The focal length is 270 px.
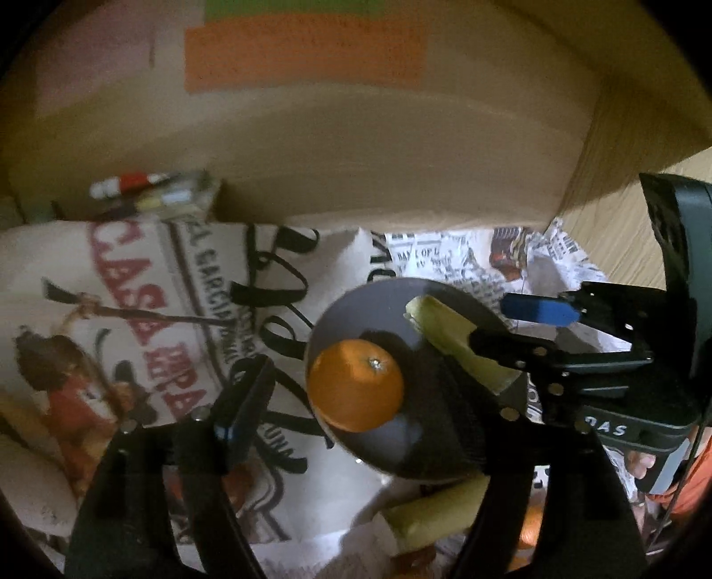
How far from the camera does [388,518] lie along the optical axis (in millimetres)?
120

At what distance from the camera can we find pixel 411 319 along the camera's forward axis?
23.1cm

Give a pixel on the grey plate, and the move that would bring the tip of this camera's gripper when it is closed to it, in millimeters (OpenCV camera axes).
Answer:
(356, 303), offset (1, -19, 123)

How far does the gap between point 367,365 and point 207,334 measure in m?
0.110

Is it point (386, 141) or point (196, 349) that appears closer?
point (196, 349)

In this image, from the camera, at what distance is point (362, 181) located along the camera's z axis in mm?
260

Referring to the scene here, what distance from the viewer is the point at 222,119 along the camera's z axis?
175mm

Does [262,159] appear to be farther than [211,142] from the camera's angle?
Yes

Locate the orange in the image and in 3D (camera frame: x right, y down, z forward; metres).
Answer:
(356,385), at (0.000, 0.059, 0.154)

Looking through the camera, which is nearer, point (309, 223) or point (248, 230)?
point (248, 230)

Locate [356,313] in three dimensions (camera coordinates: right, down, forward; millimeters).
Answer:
(0, 24, 249)

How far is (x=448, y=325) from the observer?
21.4cm

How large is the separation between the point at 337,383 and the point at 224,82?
0.238 meters

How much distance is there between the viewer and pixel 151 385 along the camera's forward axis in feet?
0.497

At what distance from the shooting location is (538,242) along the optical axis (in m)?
0.387

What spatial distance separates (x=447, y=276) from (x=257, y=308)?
23.3cm

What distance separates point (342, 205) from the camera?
0.896 ft

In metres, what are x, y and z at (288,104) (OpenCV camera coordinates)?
(-0.056, -0.151, 0.186)

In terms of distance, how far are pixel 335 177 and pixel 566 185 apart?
15.16 inches
